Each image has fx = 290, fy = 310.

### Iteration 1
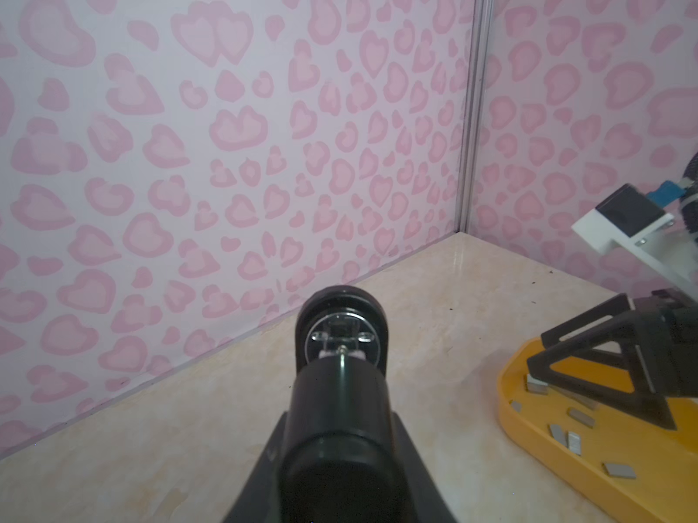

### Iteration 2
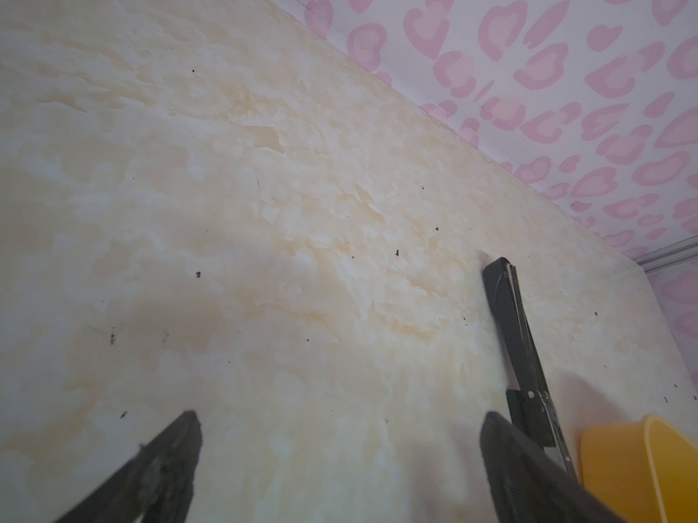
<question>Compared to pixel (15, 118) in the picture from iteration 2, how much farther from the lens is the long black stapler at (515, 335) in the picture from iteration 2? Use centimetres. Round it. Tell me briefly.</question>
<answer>Just about 14 centimetres.</answer>
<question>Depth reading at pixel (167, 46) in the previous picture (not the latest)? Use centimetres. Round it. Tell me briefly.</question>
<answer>Depth: 42 centimetres.</answer>
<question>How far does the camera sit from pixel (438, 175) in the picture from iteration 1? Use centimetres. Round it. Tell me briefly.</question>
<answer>Approximately 82 centimetres.</answer>
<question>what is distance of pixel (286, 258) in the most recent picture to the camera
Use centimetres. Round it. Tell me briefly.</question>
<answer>Estimated at 24 centimetres.</answer>
